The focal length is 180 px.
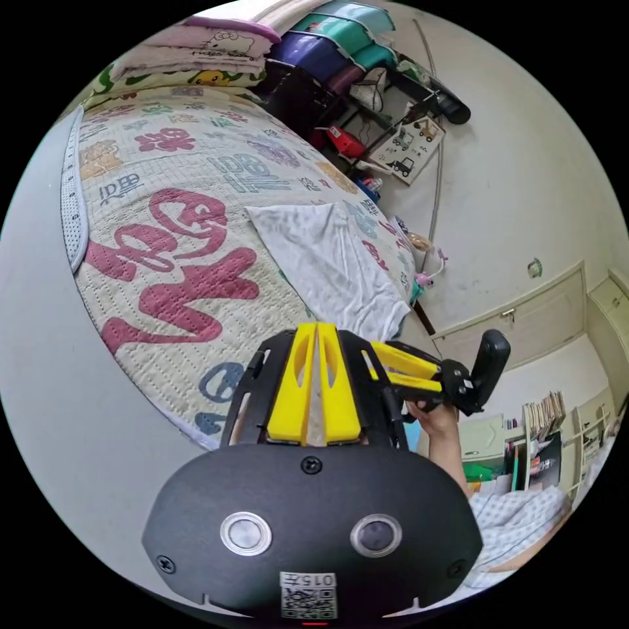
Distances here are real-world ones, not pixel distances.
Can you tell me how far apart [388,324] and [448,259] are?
6.640 ft

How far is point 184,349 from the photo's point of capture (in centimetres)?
17.9

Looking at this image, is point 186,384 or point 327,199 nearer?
point 186,384

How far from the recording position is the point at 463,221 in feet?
4.80

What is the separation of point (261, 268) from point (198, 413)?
9.07 inches

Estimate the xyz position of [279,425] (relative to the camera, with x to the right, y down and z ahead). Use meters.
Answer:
(-0.014, 0.039, 0.062)

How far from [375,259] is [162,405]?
2.113 feet

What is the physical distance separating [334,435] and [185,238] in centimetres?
30.3

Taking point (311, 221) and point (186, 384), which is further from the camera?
point (311, 221)

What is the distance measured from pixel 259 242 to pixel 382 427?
1.078 feet

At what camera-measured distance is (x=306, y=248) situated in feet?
1.25

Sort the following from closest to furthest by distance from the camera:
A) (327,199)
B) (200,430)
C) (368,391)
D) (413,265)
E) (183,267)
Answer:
(368,391)
(200,430)
(183,267)
(327,199)
(413,265)

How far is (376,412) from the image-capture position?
6.7 cm

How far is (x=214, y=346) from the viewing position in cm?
20.7

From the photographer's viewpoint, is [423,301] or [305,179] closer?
[305,179]

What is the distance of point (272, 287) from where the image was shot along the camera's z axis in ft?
0.95

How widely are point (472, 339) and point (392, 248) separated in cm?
237.8

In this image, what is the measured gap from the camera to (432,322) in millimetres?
2371

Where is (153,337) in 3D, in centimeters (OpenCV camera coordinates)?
(-18.1, 1.9, 15.7)

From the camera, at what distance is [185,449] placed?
12.9cm

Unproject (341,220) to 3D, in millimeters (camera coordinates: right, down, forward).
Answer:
(80, -320, 533)

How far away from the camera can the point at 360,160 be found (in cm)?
133.0

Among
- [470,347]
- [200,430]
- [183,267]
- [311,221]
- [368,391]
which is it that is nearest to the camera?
[368,391]
